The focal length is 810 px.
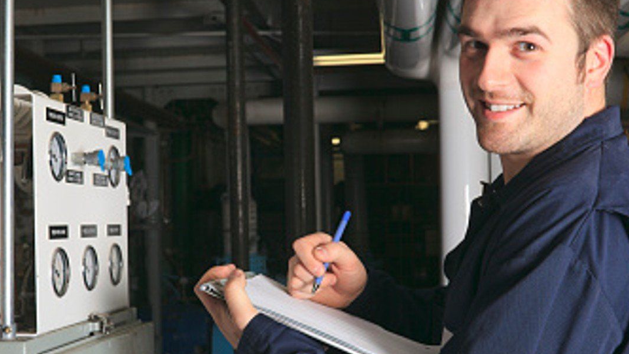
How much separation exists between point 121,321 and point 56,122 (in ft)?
1.92

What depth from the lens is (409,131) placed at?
6616 mm

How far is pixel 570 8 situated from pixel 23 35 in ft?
16.9

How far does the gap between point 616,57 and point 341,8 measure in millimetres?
1974

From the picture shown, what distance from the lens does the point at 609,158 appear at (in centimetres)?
103

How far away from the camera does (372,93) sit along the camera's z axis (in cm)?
787

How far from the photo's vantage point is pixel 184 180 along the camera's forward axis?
8.01m

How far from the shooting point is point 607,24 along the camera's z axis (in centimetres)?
110

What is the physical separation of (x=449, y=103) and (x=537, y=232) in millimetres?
2325

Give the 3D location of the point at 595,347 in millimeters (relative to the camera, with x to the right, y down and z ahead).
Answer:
(312, 190, 916)

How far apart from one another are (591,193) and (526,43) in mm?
224

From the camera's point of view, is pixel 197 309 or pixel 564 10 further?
pixel 197 309

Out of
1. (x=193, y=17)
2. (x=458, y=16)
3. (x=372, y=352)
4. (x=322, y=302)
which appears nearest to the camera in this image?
(x=372, y=352)

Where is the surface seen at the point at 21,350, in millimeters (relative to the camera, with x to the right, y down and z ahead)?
(-588, 349, 1598)

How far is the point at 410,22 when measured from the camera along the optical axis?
8.73ft

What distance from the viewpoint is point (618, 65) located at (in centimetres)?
452

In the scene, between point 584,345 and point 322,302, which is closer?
point 584,345

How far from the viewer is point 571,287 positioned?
0.92 m

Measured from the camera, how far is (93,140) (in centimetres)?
207

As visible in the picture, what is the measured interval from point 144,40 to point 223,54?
725 millimetres

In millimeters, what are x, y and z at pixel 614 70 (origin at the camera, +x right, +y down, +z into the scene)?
(1623, -578, 4527)

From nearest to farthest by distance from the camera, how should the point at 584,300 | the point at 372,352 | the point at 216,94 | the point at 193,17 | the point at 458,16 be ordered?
the point at 584,300 < the point at 372,352 < the point at 458,16 < the point at 193,17 < the point at 216,94
